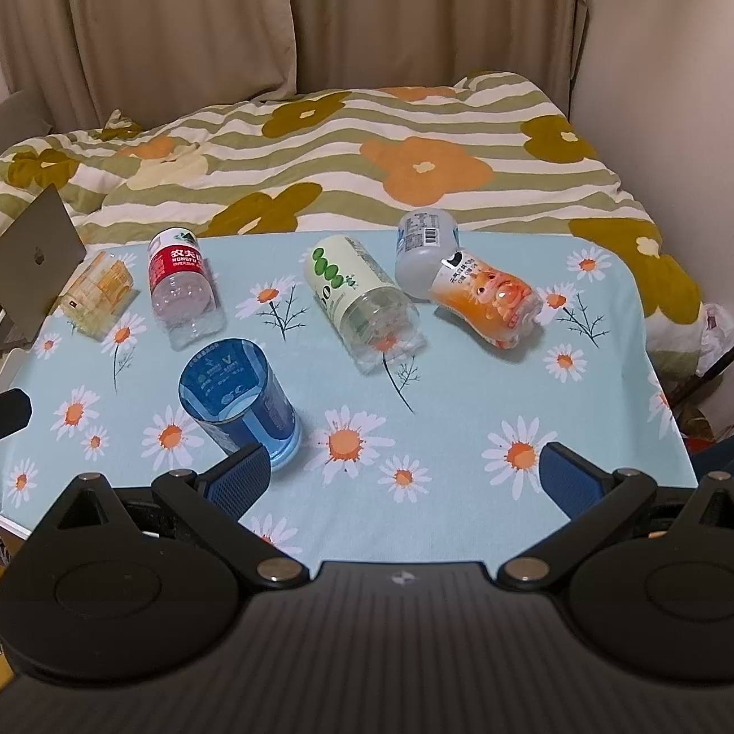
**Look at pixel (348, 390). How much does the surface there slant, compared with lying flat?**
Roughly 0°.

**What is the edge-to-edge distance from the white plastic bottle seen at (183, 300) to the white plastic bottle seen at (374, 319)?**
Roughly 9.3 cm.

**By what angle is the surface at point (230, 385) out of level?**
Roughly 83°.

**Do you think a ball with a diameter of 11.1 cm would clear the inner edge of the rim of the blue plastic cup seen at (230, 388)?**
No.

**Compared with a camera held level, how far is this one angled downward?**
Roughly 55°.

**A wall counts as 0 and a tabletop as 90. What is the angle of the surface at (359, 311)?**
Roughly 33°.

